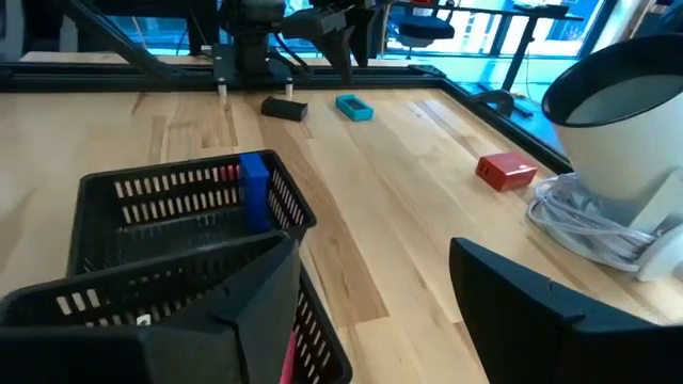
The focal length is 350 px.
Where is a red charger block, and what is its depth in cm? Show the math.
Position in the image: (506, 170)
Opposite edges: (480, 175), (535, 166)
Size in pixels = √((535 - 480)² + (175 - 166)²) = 56 px
Actual size ≈ 6.6 cm
Distance from the camera = focal length × actual size / size in pixels = 350 × 6.6 / 56 = 41.2 cm
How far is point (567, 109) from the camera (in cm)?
32.8
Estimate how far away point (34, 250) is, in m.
0.267
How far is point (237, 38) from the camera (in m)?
0.529
